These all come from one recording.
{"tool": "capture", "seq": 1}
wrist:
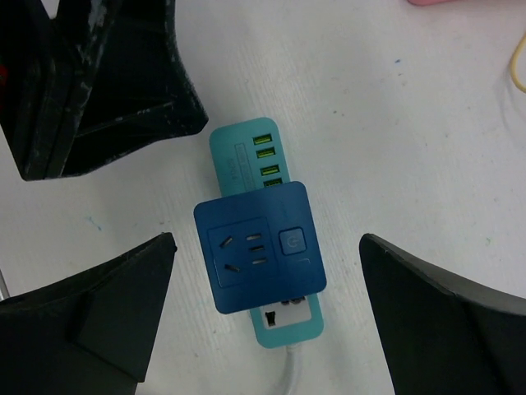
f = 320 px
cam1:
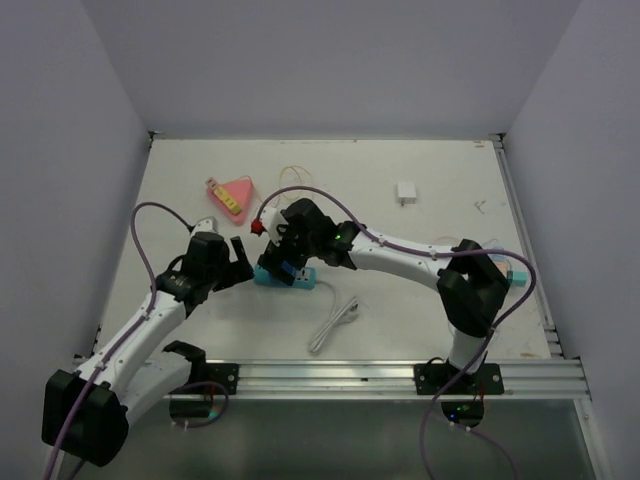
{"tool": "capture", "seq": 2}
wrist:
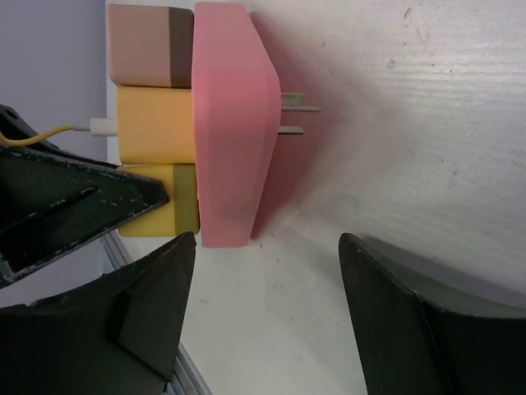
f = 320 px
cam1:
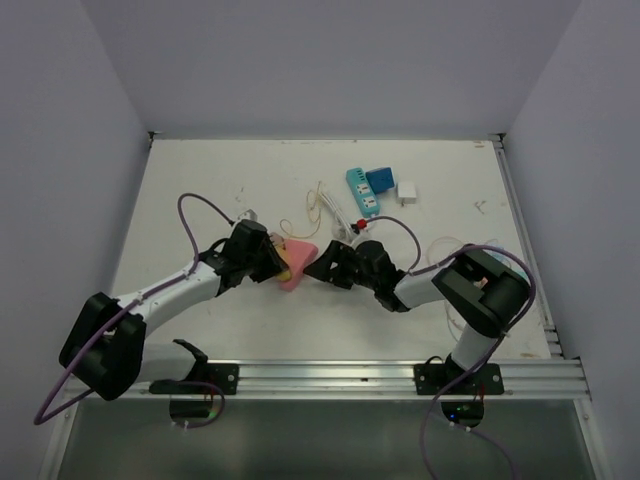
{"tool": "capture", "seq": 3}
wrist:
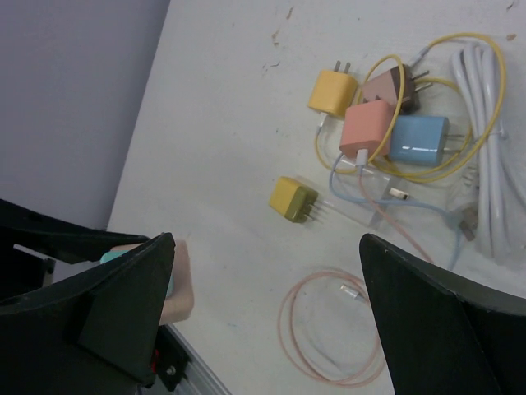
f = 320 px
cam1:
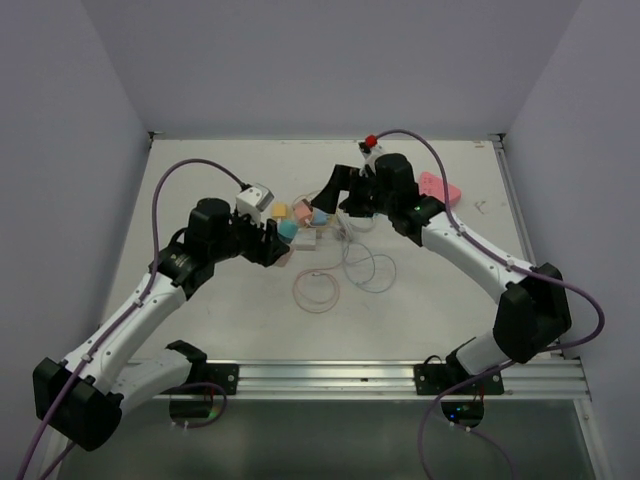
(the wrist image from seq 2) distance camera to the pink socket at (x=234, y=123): 11.4 cm.
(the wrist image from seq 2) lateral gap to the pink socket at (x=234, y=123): Left 1.1 cm.
